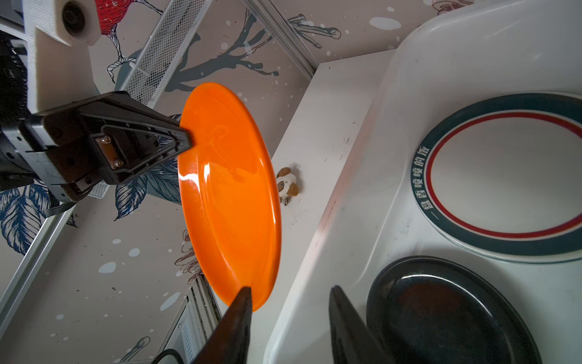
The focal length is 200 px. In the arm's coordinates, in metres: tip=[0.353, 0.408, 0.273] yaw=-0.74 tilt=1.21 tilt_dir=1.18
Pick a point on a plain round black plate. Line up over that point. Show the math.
Plain round black plate: pixel (439, 316)
Where the gripper would land: (426, 315)
Offset right in the image ~ 0.014 m
Offset up in the image ~ -0.001 m
Image right, in the arm's axes = (cos(yaw), sin(yaw)) = (cos(-0.74), sin(-0.74)) = (0.738, -0.674)
Image up, in the arm's axes = (-sin(yaw), cos(yaw)) = (0.674, 0.738)
Move = offset right * image right + offset up * image up = 0.014 * (0.738, -0.674) + (-0.001) * (0.674, 0.738) = (0.010, -0.010) m
Goal = tip + move = (0.353, 0.408) + (0.010, -0.010) = (0.363, 0.398) m
Length of the move = sqrt(0.010**2 + (-0.010)**2) = 0.014 m
Lined up already (within 0.02 m)? 0.014 < 0.02, so yes
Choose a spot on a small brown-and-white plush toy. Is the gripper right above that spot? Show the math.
Small brown-and-white plush toy: pixel (288, 187)
Where the gripper would land: (426, 315)
Offset right in the image ~ -0.196 m
Offset up in the image ~ 0.243 m
Image right, in the arm's axes = (cos(yaw), sin(yaw)) = (cos(-0.74), sin(-0.74)) = (0.738, -0.674)
Image up, in the arm's axes = (-sin(yaw), cos(yaw)) = (0.674, 0.738)
Move = offset right * image right + offset up * image up = -0.196 * (0.738, -0.674) + 0.243 * (0.674, 0.738) = (0.019, 0.311) m
Goal = tip + move = (0.353, 0.408) + (0.019, 0.311) = (0.372, 0.719) m
Length of the move = sqrt(0.019**2 + 0.311**2) = 0.312 m
Lined up (within 0.02 m)? 0.312 >= 0.02, so no
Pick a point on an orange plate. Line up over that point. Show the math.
Orange plate: pixel (229, 193)
Where the gripper would land: (426, 315)
Offset right in the image ~ -0.056 m
Offset up in the image ~ 0.072 m
Image right, in the arm's axes = (cos(yaw), sin(yaw)) = (cos(-0.74), sin(-0.74)) = (0.738, -0.674)
Image up, in the arm's axes = (-sin(yaw), cos(yaw)) = (0.674, 0.738)
Move = offset right * image right + offset up * image up = -0.056 * (0.738, -0.674) + 0.072 * (0.674, 0.738) = (0.007, 0.091) m
Goal = tip + move = (0.353, 0.408) + (0.007, 0.091) = (0.360, 0.499) m
Length of the move = sqrt(0.007**2 + 0.091**2) = 0.091 m
Lined up already (within 0.02 m)? 0.091 >= 0.02, so no
